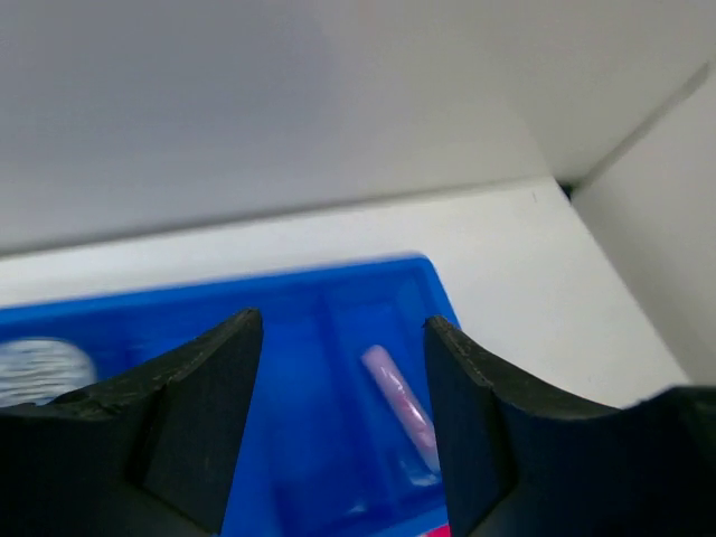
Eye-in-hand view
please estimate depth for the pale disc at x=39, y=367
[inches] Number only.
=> 10.5
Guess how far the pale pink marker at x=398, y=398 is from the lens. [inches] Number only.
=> 15.2
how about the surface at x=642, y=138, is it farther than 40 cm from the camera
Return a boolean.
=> True
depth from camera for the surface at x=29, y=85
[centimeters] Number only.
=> 24.7
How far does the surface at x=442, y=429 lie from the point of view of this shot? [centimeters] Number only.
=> 11.2
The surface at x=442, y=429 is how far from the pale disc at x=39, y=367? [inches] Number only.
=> 10.5
